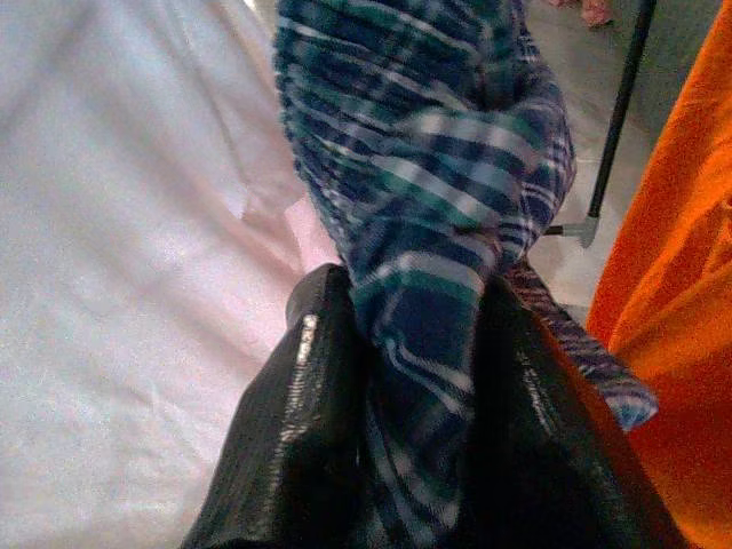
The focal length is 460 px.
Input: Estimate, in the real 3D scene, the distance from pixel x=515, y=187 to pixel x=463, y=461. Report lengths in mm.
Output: Roughly 40 mm
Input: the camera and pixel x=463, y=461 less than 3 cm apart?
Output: No
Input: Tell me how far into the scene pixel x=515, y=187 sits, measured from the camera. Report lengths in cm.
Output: Roughly 7.0 cm
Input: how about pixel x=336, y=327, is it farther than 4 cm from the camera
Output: Yes
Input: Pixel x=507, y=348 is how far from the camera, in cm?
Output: Roughly 6.3 cm
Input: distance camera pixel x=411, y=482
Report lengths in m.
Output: Roughly 0.061 m
